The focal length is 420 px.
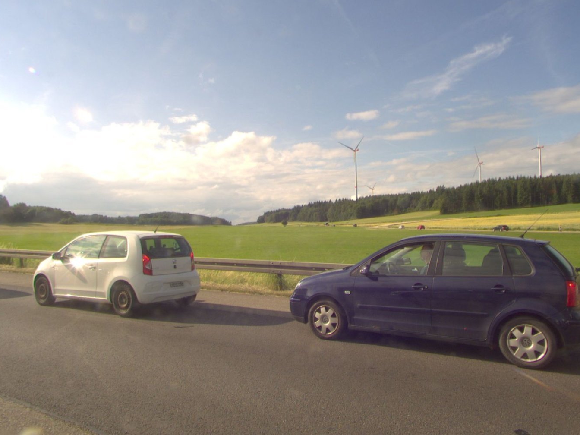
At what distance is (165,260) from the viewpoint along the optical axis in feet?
25.2

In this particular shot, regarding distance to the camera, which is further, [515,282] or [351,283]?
[351,283]

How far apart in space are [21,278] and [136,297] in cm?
830

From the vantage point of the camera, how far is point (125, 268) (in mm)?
7403

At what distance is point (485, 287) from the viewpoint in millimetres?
4773

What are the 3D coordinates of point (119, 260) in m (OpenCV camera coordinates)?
(-3.01, 0.73, 7.51)

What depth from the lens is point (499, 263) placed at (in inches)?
215

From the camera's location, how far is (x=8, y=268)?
15952mm

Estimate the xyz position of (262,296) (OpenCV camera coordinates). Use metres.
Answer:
(-0.62, 1.73, 9.59)

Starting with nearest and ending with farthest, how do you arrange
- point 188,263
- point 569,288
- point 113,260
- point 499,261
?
point 569,288, point 499,261, point 113,260, point 188,263

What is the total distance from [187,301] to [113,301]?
1.41 meters

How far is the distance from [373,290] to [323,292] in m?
0.70

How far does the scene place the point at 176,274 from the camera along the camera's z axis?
7.79 metres

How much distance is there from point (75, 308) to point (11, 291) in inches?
140

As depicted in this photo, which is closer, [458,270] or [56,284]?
[458,270]

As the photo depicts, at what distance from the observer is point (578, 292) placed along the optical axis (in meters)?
4.42

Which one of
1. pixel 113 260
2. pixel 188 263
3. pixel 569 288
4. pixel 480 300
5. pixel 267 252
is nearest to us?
pixel 569 288

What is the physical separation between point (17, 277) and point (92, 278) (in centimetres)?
767

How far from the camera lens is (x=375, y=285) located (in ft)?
17.7

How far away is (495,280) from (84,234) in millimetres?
7217

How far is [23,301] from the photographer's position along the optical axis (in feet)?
28.9

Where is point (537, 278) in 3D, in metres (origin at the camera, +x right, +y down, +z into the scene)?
(2.68, 0.63, 4.56)

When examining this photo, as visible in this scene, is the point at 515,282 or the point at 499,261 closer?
the point at 515,282
